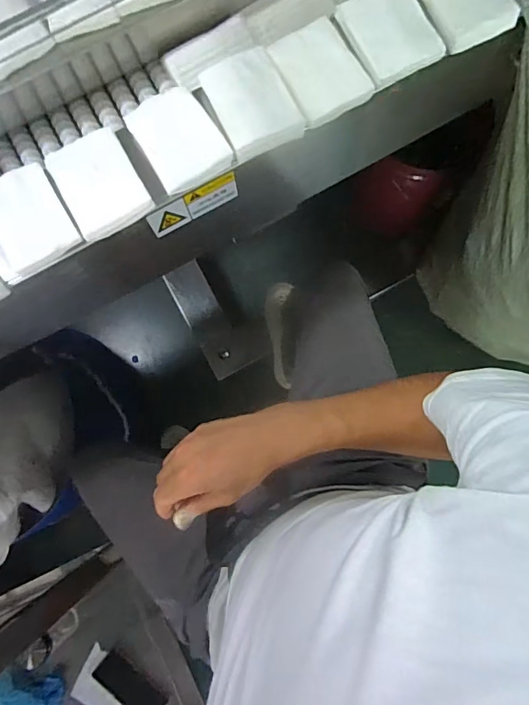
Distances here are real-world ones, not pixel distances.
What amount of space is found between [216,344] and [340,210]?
1.582ft

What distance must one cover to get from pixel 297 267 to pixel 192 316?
0.317 meters

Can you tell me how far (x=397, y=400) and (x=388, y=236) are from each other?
0.888 m

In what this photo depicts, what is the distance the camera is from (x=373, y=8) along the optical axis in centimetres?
46.0

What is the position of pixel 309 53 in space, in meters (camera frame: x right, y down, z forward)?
(0.046, -0.304, 0.457)

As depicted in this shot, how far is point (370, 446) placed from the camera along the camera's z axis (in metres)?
0.422

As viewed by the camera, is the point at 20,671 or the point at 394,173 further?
the point at 394,173

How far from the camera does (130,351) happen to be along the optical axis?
135.5 centimetres

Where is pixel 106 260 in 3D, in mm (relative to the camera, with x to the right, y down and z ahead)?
(-464, -268, 1289)

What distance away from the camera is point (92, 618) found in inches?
36.45

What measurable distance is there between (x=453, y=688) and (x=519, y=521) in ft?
0.257

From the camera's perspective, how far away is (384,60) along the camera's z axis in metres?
0.452

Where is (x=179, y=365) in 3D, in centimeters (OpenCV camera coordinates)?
(-27.4, 4.3, 140.4)

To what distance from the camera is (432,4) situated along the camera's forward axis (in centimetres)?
46.2

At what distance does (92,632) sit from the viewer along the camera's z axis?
36.12 inches

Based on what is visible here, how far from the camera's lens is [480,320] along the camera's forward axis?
1.030 m

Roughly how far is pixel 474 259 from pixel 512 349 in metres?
0.311

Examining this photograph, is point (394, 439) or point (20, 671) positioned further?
point (20, 671)

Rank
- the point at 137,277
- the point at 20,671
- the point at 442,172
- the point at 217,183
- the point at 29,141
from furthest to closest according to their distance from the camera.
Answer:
1. the point at 137,277
2. the point at 442,172
3. the point at 20,671
4. the point at 29,141
5. the point at 217,183

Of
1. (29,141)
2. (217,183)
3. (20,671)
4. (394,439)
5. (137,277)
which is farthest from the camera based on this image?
(137,277)

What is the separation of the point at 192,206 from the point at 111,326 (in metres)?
0.948

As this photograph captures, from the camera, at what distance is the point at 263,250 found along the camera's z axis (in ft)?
3.890

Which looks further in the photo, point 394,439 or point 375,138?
point 375,138
